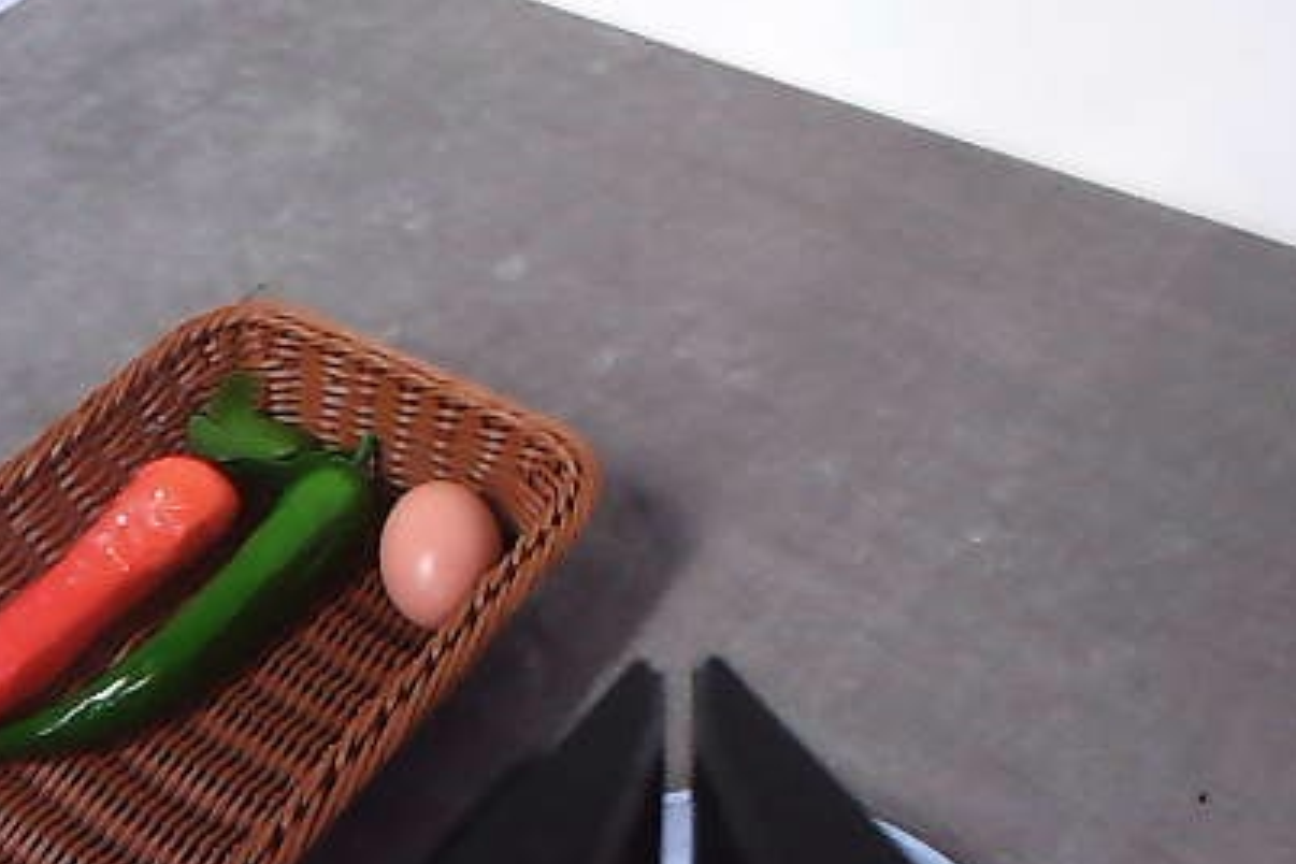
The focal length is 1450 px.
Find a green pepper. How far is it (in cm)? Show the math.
Position in the image: (317, 520)
Opposite edges: (44, 753), (372, 478)
Size in the image = sqrt((372 - 44)**2 + (753 - 478)**2) = 428 px
True size ~ 14.1 cm
Distance = focal length * true size / size in the image = 1450 * 14.1 / 428 = 47.8 cm
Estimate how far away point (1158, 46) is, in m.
0.66
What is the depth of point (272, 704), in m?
0.50
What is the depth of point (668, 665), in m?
0.52
